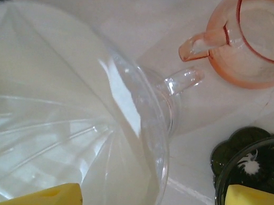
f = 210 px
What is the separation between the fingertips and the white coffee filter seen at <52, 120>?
about 19.0 centimetres

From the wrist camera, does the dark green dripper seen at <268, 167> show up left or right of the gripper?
right

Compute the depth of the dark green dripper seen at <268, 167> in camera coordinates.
about 22.7 centimetres

